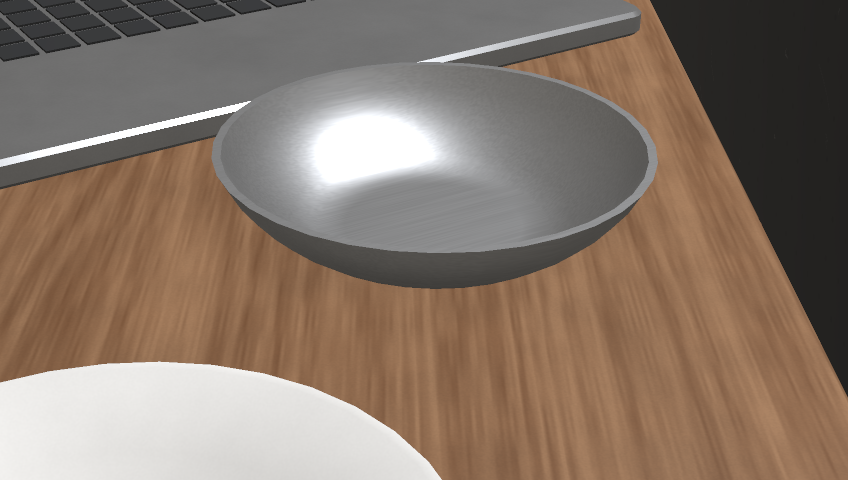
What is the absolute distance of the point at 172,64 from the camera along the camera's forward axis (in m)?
0.59

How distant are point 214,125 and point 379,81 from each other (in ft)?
0.23

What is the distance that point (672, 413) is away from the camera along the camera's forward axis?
1.279 feet

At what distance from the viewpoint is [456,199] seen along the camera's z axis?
1.629ft

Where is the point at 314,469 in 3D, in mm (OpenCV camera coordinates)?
(-28, 58, 344)

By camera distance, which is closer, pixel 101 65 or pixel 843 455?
pixel 843 455

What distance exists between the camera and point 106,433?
14.07 inches

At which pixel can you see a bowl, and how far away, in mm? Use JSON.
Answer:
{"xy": [434, 170], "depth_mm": 516}

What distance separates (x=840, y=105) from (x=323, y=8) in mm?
243

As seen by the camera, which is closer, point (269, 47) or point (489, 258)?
point (489, 258)

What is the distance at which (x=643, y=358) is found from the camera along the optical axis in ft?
1.36

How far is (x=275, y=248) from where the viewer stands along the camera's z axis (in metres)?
0.47

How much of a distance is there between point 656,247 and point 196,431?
0.622ft

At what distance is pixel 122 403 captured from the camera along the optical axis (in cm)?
36.2

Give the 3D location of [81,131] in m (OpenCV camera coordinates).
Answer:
(-0.132, -0.042, 0.526)

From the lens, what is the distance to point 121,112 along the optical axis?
542mm

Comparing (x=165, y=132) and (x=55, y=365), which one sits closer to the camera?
(x=55, y=365)

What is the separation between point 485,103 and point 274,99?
0.08m
